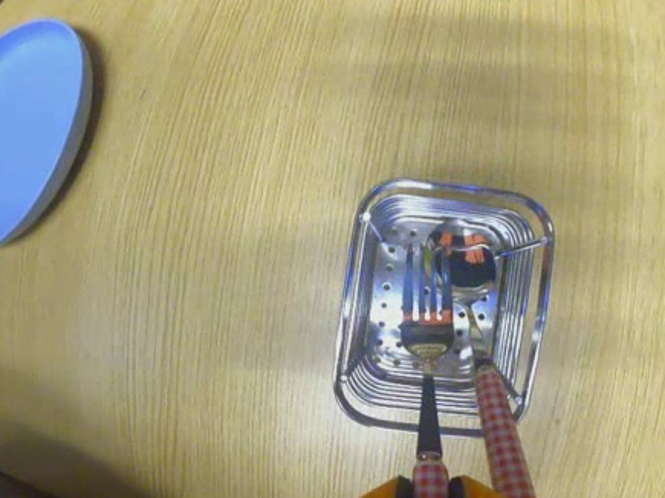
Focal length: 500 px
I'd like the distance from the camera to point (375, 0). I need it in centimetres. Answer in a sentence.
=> From where the picture was taken, point (375, 0) is about 29.5 cm away.
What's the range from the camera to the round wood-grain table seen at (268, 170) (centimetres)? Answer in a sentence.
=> The camera sees the round wood-grain table seen at (268, 170) at a depth of 29.8 cm.
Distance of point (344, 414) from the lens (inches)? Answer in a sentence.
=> The camera sees point (344, 414) at a depth of 10.9 in.
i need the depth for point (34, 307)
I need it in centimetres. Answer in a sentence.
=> Point (34, 307) appears at a camera distance of 32.9 cm.
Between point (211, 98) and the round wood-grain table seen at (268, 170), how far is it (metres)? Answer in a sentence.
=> The Euclidean distance from the round wood-grain table seen at (268, 170) to point (211, 98) measures 0.074 m.
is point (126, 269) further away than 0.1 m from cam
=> yes
